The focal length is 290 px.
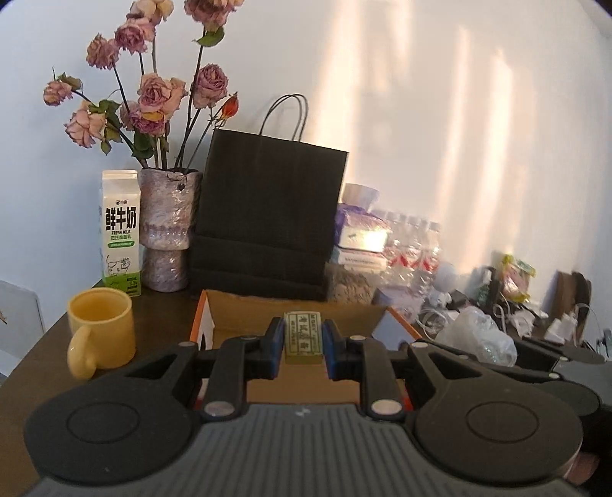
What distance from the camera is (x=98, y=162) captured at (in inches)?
20.55

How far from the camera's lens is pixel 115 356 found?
29.3 cm

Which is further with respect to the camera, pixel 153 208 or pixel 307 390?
pixel 153 208

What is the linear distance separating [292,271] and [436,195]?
0.43m

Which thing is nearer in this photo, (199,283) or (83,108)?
(83,108)

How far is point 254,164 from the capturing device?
0.49 m

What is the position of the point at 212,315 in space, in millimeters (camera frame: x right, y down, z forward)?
(-148, 97, 439)

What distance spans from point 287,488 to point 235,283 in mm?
523

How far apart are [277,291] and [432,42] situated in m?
0.75

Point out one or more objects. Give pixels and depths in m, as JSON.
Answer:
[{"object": "milk carton", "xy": [120, 233], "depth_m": 0.426}, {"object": "yellow mug", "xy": [101, 328], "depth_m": 0.270}, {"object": "black paper bag", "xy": [267, 218], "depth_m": 0.517}]

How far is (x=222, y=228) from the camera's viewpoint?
51.2cm

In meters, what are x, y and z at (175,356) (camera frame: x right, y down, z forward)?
(-0.043, 0.034, 0.084)

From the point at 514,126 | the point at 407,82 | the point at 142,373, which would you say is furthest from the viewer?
the point at 514,126

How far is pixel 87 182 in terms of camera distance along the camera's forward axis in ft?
1.74

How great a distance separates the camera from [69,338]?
1.011 feet

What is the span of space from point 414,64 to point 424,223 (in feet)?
1.37

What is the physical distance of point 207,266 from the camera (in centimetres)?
52.7

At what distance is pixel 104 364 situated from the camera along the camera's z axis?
0.28m
